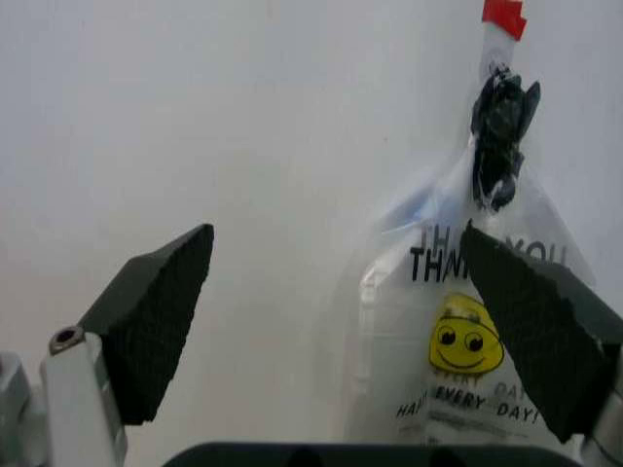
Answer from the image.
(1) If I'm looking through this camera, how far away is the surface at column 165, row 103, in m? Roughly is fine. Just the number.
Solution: 0.36
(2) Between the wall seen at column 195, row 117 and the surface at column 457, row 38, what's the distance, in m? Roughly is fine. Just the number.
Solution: 0.32
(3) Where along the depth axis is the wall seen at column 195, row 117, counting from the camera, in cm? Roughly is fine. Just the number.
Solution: 36
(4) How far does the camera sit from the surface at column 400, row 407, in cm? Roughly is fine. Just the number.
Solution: 39
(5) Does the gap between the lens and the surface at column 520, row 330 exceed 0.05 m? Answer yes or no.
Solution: yes
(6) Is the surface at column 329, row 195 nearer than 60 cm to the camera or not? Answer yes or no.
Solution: yes
